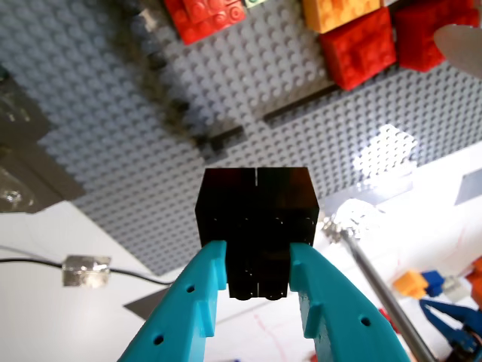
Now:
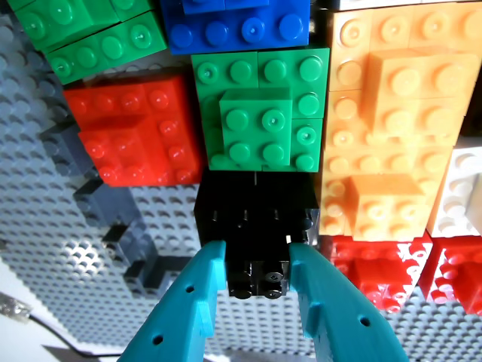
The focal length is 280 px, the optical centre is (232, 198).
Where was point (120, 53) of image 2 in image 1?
out of view
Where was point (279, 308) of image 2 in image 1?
[305, 152]
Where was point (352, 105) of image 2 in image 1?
out of view
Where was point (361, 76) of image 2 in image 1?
out of view
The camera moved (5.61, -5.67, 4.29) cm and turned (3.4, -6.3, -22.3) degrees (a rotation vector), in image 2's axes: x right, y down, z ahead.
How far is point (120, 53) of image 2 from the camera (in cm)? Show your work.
Same point in image 1: out of view, so can't triangulate
Estimated depth ~ 6.4 cm
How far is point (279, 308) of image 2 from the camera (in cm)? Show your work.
Same point in image 1: (305, 152)
Lens distortion: small
Corrected for the turn = (305, 152) rotated by (-3.4, 6.3, 22.3) degrees = (347, 205)
Shift in y = 205 - 308 = -103 px
Pixels from centre = 205 - 198 = 7 px
Depth = (focal length * move down - pixels from centre * move ahead) / shift = (280 * (-5.67) - 7 * 4.29) / (-103) = (-1587.6 - 30.03) / (-103) = -1617.63 / (-103) = 15.7 cm
